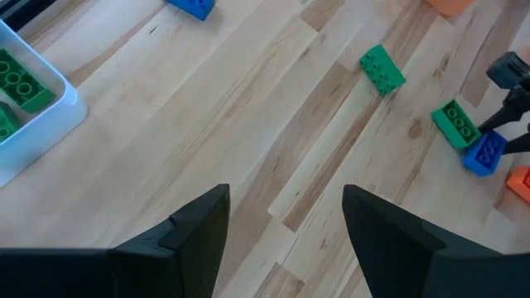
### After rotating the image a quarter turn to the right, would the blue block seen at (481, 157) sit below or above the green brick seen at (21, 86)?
below

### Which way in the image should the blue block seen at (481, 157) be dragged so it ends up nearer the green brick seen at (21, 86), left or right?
left

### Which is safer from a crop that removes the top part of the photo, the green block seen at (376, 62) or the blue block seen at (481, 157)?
the blue block

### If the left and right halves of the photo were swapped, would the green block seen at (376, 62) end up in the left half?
yes

